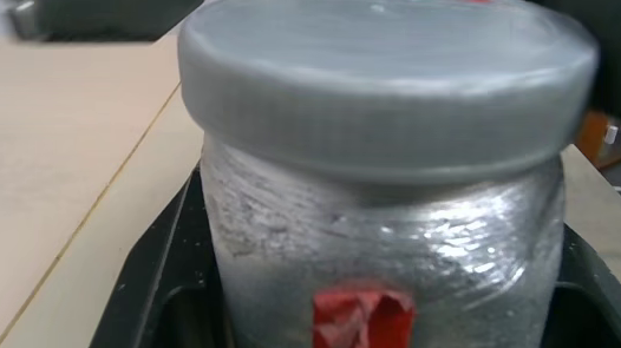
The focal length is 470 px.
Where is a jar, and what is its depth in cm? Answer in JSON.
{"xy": [389, 125], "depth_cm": 4.9}
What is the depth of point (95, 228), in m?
0.294
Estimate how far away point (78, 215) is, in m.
0.305
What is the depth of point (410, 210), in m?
0.052
